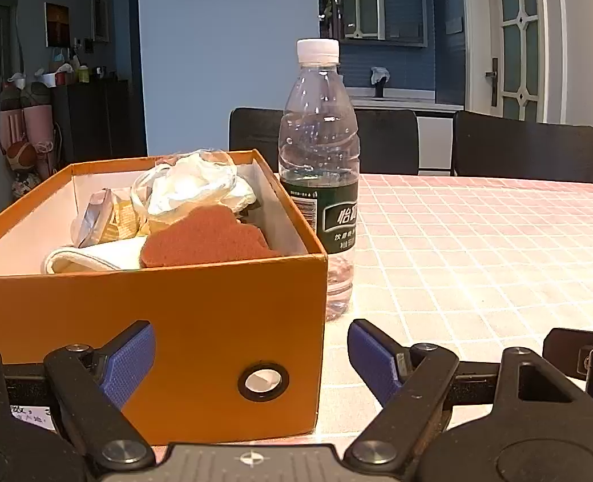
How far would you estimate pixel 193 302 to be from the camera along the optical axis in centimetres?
18.2

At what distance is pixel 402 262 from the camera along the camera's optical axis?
0.473 meters

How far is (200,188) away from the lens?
338mm

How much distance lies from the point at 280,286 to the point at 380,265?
0.983 ft

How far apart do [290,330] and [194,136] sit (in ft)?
6.641

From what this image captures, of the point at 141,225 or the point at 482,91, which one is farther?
the point at 482,91

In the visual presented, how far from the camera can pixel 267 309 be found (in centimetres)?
19.0

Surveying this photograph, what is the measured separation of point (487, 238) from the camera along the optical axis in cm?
53.8

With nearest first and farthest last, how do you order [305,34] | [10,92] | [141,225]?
[141,225] < [305,34] < [10,92]

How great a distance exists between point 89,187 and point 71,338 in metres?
0.303

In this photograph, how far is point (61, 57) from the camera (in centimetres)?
281.0

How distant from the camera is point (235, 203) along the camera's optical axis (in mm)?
345

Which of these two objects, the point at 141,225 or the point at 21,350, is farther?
the point at 141,225

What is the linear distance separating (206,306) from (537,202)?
27.66 inches

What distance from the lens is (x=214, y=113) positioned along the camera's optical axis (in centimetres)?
202.8

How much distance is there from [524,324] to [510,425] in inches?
13.01

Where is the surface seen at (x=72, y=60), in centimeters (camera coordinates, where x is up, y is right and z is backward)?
(147.2, -180.2, -290.2)

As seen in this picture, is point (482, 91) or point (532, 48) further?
point (482, 91)

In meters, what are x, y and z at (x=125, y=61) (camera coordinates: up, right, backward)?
(1.771, -1.670, -3.709)

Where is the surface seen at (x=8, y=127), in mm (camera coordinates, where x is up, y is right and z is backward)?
(768, -1946, -2348)

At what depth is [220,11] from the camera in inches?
71.95

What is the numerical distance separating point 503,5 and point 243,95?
4.581ft

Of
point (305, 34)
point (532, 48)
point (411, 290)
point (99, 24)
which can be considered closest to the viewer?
point (411, 290)
